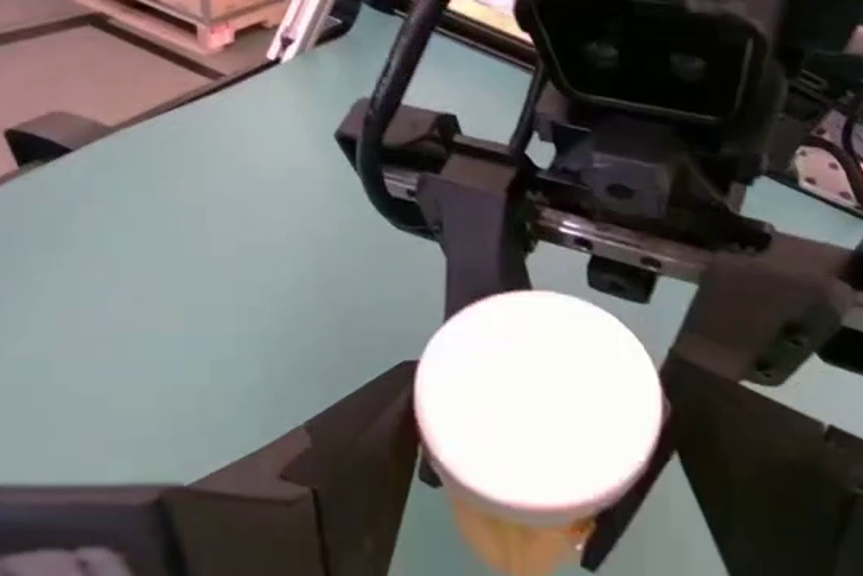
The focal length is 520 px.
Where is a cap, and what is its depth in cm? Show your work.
Pixel: (537, 399)
Edge pixels: (476, 302), (595, 516)
Size in pixels = sqrt((595 - 476)**2 + (516 - 302)**2) = 245 px
Real size ~ 4.2 cm
Distance from the camera = focal length * real size / size in pixels = 520 * 4.2 / 245 = 8.9 cm
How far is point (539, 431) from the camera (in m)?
0.09
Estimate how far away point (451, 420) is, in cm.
8.6
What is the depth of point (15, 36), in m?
1.67
